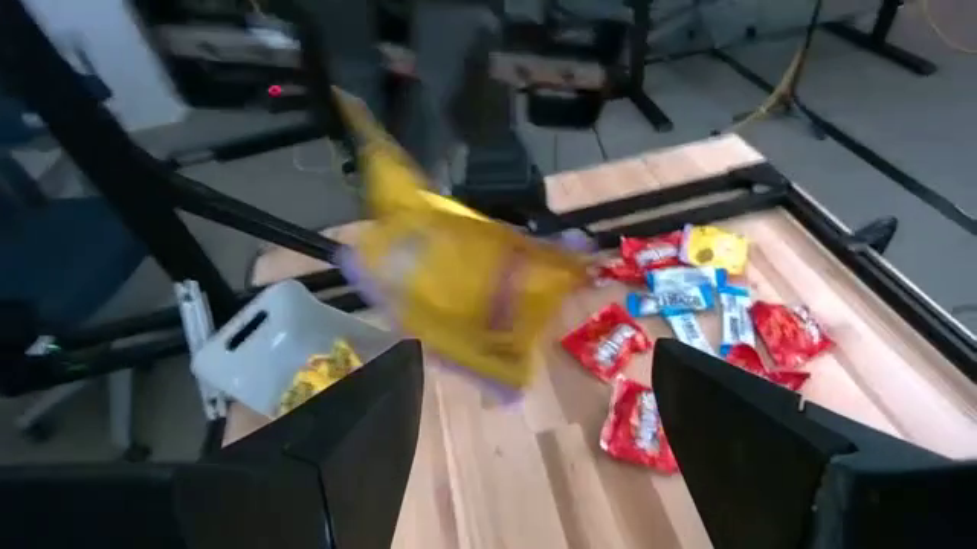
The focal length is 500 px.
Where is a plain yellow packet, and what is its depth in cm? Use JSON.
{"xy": [477, 281], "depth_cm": 12.0}
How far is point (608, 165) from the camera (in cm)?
77.7
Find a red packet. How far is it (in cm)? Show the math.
Pixel: (602, 343)
Edge pixels: (581, 362), (634, 320)
Size in pixels = sqrt((634 - 581)**2 + (362 - 320)**2) = 68 px
Real size ~ 7.7 cm
Depth = focal length * real size / size in pixels = 500 * 7.7 / 68 = 56.6 cm
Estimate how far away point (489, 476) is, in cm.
45.4
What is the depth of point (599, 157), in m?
2.25
